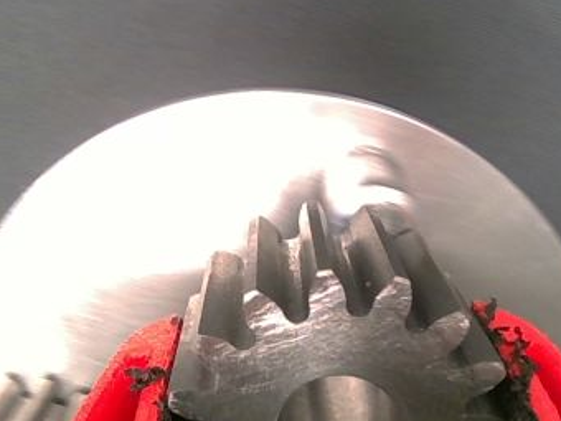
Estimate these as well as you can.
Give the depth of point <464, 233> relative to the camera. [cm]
12.8 cm
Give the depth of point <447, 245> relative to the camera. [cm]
12.8 cm
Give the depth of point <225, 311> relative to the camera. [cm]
8.0 cm
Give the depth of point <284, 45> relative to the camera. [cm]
12.0 cm
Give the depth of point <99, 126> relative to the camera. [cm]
12.5 cm
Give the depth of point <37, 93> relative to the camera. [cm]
12.3 cm
